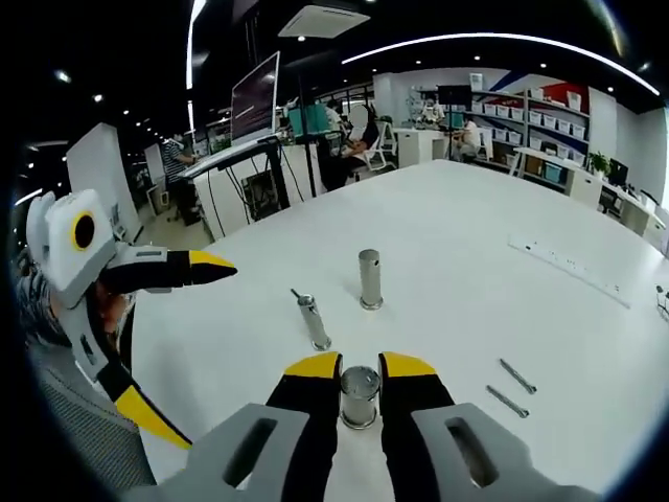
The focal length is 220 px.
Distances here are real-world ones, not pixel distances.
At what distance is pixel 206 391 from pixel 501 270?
37.8 centimetres

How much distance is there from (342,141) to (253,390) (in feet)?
7.78

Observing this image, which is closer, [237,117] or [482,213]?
[482,213]

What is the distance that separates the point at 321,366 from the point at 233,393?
132 millimetres

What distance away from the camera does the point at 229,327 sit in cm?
22.0

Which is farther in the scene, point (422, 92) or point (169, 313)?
point (422, 92)

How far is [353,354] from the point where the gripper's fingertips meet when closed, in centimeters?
6.7

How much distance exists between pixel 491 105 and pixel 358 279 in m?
5.42

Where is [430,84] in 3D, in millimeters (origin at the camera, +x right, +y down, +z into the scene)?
(1962, -4100, 3828)

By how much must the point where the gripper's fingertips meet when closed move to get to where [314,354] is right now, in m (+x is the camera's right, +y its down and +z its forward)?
(-0.035, 0.029, 0.064)

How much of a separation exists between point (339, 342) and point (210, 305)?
185 mm

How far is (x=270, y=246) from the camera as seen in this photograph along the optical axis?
36.4 cm

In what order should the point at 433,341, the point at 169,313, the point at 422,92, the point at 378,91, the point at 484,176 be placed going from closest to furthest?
1. the point at 433,341
2. the point at 169,313
3. the point at 484,176
4. the point at 422,92
5. the point at 378,91

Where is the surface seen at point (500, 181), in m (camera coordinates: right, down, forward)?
(0.524, -0.256, 0.599)

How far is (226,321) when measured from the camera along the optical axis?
229mm

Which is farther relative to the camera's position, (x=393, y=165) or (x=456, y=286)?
(x=393, y=165)

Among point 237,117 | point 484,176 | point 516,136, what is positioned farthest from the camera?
point 516,136

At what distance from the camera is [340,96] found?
4.56 m

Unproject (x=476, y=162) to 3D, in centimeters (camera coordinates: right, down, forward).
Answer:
(238.6, -173.7, 336.0)

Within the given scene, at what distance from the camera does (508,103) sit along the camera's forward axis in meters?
2.87

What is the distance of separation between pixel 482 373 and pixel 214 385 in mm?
247

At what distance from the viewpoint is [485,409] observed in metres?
0.12

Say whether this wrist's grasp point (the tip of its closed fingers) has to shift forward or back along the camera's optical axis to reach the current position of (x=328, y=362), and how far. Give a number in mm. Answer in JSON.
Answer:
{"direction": "back", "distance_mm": 28}

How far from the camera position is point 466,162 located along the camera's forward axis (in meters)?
3.42

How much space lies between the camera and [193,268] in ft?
0.51

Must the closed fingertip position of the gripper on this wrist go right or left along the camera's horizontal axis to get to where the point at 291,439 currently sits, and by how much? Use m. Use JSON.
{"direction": "left", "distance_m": 0.019}

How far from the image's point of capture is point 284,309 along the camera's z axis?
241 mm
